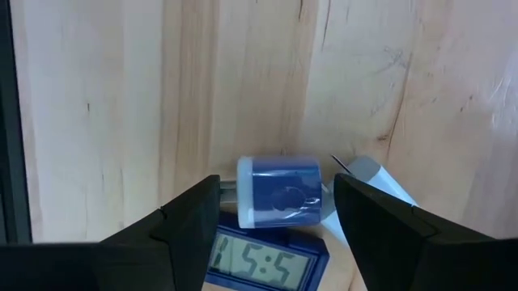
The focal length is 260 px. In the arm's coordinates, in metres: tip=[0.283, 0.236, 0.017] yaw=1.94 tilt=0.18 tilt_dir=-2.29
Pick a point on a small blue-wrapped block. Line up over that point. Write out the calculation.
Small blue-wrapped block: at (279, 194)
Going straight down, the gripper lands at: (283, 187)
Error right in the picture ~ -0.002 m
Error up in the picture ~ -0.002 m
Picture right, in the arm's axes = (cos(yaw), sin(yaw)) = (cos(1.94), sin(1.94)) = (-0.361, 0.933)
Picture up, in the arm's axes = (-sin(yaw), cos(yaw)) = (-0.933, -0.361)
Move = error right * picture right + error up * picture up = -0.002 * (-0.361, 0.933) + (-0.002) * (-0.933, -0.361) = (0.003, -0.001) m
New position = tip + move = (0.283, 0.236) + (0.003, -0.001) = (0.286, 0.235) m
Length of the move = sqrt(0.003**2 + (-0.001)**2) = 0.003 m
Lined up already (within 0.02 m)? 0.003 < 0.02, so yes
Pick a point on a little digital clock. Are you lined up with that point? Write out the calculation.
Little digital clock: at (259, 259)
Going straight down, the gripper lands at: (283, 187)
Error right in the picture ~ -0.010 m
Error up in the picture ~ -0.041 m
Picture right, in the arm's axes = (cos(yaw), sin(yaw)) = (cos(1.94), sin(1.94)) = (-0.361, 0.933)
Picture up, in the arm's axes = (-sin(yaw), cos(yaw)) = (-0.933, -0.361)
Move = error right * picture right + error up * picture up = -0.010 * (-0.361, 0.933) + (-0.041) * (-0.933, -0.361) = (0.042, 0.005) m
New position = tip + move = (0.283, 0.236) + (0.042, 0.005) = (0.325, 0.241) m
Length of the move = sqrt(0.042**2 + 0.005**2) = 0.042 m
Lined up (within 0.02 m)? 0.042 >= 0.02, so no
